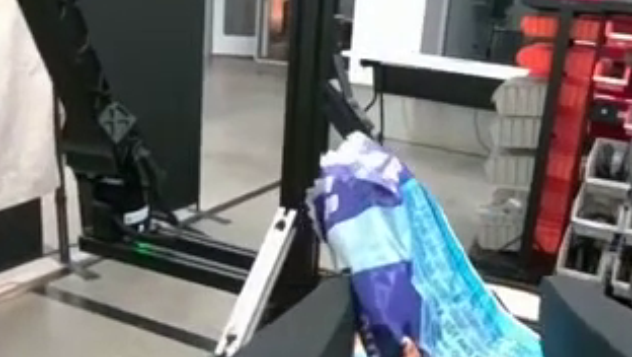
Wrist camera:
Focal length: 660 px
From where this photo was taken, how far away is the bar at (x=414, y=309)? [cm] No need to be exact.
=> 11
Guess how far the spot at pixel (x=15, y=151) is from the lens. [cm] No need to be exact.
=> 242
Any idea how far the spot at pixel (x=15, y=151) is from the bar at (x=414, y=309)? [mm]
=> 2544
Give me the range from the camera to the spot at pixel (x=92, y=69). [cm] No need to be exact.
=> 65
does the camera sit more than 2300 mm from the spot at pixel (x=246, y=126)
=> Yes.
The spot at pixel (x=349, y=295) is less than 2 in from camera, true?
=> No.
